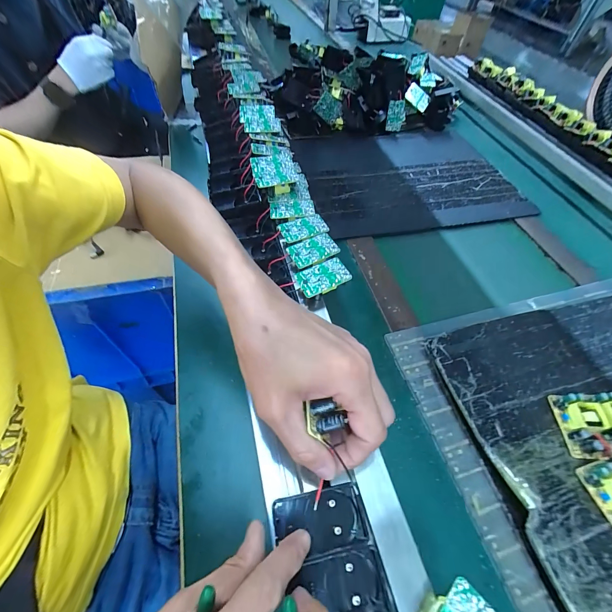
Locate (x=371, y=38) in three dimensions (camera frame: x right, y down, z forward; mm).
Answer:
(245, -993, 1119)

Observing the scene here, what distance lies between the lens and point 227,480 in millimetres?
322

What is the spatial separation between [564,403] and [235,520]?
0.369 m

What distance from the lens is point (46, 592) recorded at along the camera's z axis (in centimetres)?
29.9

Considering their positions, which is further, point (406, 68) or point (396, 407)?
point (406, 68)

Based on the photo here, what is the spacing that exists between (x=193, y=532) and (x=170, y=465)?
0.476 feet

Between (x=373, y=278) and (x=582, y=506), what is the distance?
0.345m

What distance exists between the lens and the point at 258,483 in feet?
1.060

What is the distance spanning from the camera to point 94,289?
466 mm

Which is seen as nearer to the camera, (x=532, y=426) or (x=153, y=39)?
(x=532, y=426)

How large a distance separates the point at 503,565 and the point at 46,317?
486 mm

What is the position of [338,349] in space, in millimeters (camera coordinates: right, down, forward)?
(21, 28, 195)

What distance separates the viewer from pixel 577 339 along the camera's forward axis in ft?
1.280

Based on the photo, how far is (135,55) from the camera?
2.559ft

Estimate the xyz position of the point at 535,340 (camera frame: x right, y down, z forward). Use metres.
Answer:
(0.296, 0.045, 0.388)

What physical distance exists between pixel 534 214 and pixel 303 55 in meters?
0.834

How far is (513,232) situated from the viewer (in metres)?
0.566

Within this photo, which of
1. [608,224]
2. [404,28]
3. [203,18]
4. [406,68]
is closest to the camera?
[608,224]

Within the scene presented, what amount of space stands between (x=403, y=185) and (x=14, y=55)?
3.006 feet

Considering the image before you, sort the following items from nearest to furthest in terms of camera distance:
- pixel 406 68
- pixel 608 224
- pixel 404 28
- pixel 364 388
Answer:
pixel 364 388
pixel 608 224
pixel 406 68
pixel 404 28

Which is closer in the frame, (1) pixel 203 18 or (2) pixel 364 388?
(2) pixel 364 388

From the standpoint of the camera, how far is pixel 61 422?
12.63 inches

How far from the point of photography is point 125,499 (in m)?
0.373
